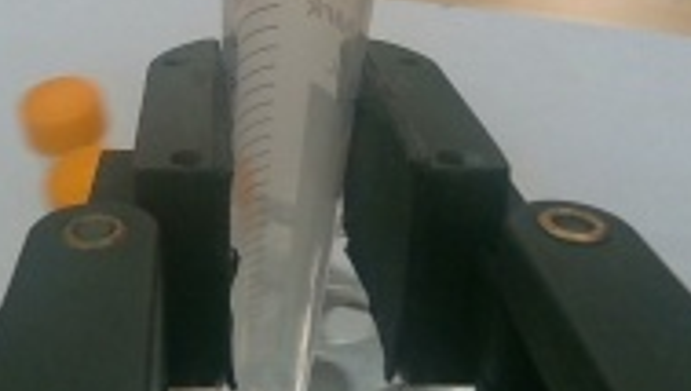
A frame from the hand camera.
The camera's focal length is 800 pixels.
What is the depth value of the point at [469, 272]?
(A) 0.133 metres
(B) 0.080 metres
B
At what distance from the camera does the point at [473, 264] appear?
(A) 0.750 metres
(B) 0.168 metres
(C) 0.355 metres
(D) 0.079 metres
D
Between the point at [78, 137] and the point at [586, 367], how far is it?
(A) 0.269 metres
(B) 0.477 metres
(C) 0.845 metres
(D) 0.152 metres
D
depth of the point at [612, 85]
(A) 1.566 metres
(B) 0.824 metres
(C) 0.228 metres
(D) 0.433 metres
D
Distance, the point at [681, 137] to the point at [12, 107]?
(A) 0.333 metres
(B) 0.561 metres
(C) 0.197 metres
A
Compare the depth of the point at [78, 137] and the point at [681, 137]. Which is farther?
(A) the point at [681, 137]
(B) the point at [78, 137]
A
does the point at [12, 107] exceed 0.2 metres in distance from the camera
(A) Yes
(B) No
A
